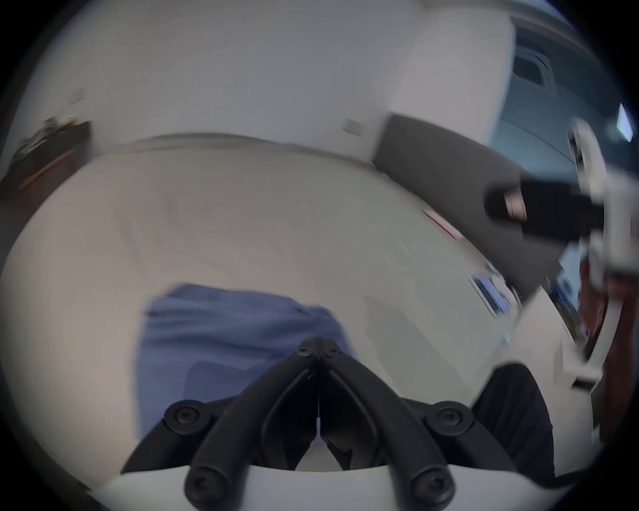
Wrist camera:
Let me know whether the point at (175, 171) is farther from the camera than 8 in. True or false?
true
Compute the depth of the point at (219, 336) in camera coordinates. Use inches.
About 6.9 in from the camera.
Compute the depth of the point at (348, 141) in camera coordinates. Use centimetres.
129.2 cm, roughly.
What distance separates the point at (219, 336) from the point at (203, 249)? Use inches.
About 6.6 in.
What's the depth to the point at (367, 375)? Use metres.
Close to 0.069 m.
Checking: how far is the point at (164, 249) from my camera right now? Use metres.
That's 0.247 m.
